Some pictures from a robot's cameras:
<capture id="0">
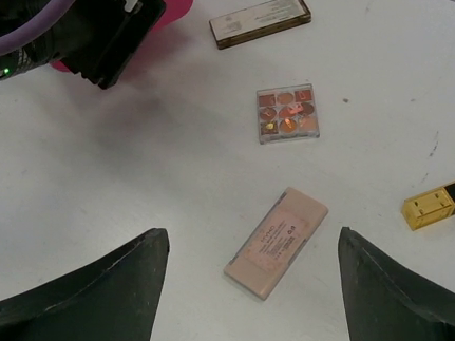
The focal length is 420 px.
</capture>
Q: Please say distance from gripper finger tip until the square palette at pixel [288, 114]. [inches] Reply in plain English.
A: Distance from the fingertips to the square palette at pixel [288, 114]: 13.0 inches.
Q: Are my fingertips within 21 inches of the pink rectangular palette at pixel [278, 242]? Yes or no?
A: Yes.
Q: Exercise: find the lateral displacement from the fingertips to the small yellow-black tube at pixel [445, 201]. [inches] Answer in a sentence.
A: Centering the tool tip on the small yellow-black tube at pixel [445, 201] calls for a sideways translation of 6.4 inches to the right.
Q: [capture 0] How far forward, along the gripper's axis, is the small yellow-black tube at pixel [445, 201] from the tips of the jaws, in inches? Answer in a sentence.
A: The remaining forward travel before the fingers are even with the small yellow-black tube at pixel [445, 201] is 5.7 inches.
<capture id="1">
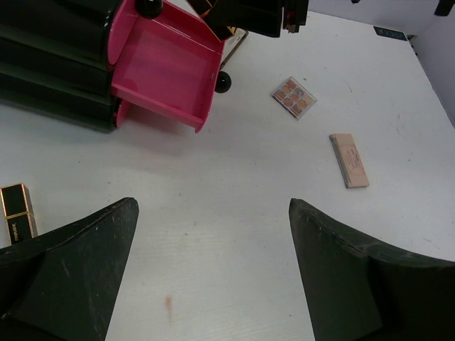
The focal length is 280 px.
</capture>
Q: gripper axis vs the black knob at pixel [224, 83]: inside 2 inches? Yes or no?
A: No.
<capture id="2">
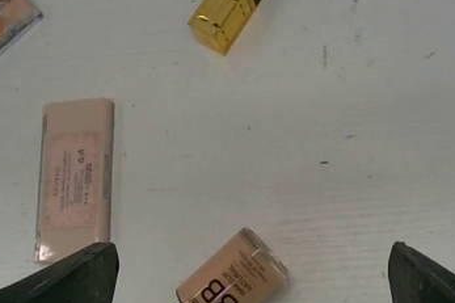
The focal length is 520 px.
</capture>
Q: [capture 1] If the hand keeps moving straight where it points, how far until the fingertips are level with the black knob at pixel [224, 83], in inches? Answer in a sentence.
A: Projected onto the approach axis, the distance from the fingertips to the black knob at pixel [224, 83] comes to 10.2 inches.
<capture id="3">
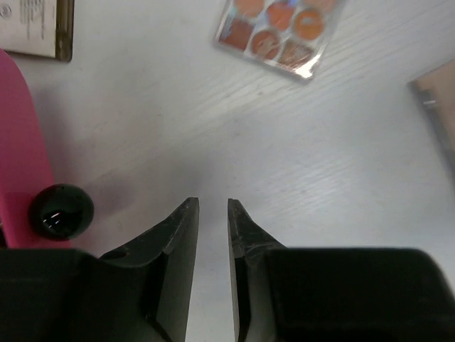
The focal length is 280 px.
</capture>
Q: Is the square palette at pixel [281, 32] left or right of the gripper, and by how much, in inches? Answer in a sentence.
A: The off-center distance of the square palette at pixel [281, 32] from the gripper centerline is 1.7 inches to the right.
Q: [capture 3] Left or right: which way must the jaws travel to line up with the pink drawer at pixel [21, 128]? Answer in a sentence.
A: Compared with the jaws, the pink drawer at pixel [21, 128] is off to the left.
